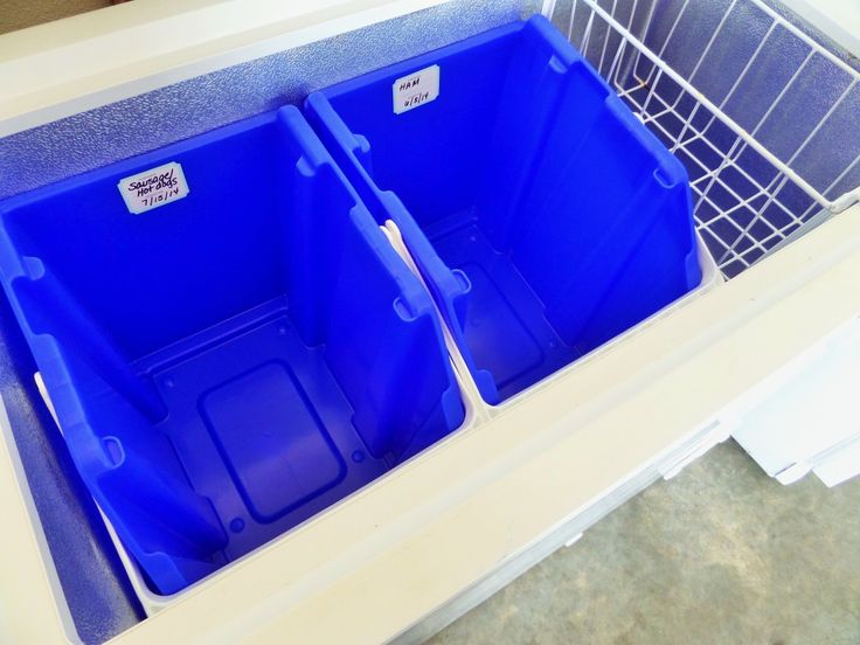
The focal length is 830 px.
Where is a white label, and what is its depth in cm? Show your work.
Position in the image: (153, 187)
Endpoints: (123, 198), (184, 178)
Size in the image = sqrt((184 - 123)**2 + (198 - 178)**2) = 64 px
Real size ~ 6.5 cm
Depth = focal length * real size / size in the image = 830 * 6.5 / 64 = 84.3 cm
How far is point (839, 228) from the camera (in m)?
0.76
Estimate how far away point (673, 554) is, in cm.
121.3
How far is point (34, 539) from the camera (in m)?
0.61
